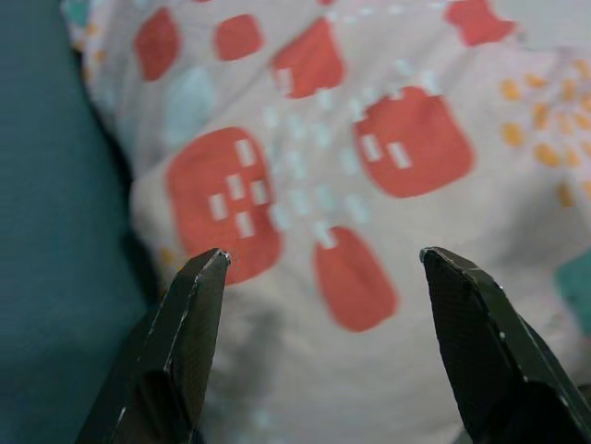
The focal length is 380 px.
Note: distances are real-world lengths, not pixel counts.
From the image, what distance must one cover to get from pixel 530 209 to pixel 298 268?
0.138m

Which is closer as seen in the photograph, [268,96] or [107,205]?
[268,96]

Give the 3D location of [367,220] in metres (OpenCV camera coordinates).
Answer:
(0.038, 0.000, 0.219)

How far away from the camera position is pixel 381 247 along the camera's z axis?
0.705ft

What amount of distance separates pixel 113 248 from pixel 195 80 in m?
0.145

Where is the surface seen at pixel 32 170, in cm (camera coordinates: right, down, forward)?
(-16.7, -3.1, 23.4)

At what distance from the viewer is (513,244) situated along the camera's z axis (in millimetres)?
215

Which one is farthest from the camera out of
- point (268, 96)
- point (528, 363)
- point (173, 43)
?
point (173, 43)

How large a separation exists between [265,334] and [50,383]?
0.109m

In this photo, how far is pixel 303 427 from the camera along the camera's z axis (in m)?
0.222

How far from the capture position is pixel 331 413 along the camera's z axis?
21.9 centimetres

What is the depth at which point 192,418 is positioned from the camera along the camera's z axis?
7.9cm

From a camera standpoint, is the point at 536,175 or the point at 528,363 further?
the point at 536,175

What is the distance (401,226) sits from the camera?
0.216 m

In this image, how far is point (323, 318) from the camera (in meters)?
0.214

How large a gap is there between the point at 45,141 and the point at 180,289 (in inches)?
9.54

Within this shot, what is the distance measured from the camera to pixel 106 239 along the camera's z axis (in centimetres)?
29.3

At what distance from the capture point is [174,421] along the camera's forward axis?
0.075 meters

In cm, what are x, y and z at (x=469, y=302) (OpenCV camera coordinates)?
(3.8, 1.8, 8.4)

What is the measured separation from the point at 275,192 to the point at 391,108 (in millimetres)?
89

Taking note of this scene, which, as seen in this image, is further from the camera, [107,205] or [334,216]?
[107,205]

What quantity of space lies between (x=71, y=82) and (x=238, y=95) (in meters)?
0.194

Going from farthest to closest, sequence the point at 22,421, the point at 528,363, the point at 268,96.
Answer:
the point at 268,96, the point at 22,421, the point at 528,363
